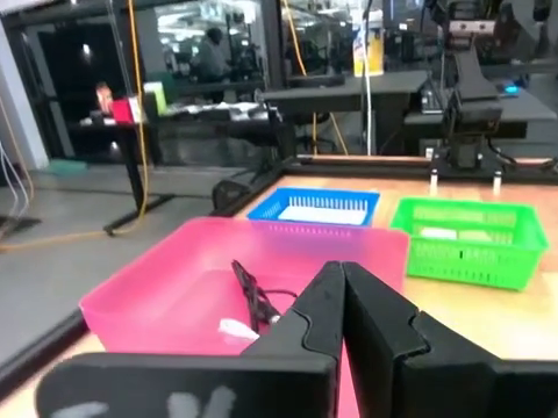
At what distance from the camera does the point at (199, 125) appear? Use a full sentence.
The camera's distance to the point at (199, 125) comes out to 2366 mm.
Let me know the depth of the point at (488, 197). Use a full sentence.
The picture puts the point at (488, 197) at a depth of 605 mm.
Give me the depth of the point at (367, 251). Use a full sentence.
The point at (367, 251) sits 398 mm from the camera.
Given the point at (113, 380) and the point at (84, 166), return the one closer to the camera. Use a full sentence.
For the point at (113, 380) versus the point at (84, 166), closer to the camera is the point at (113, 380).
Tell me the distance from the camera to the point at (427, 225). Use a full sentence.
Along the camera's viewing axis, the point at (427, 225) is 477 mm out.
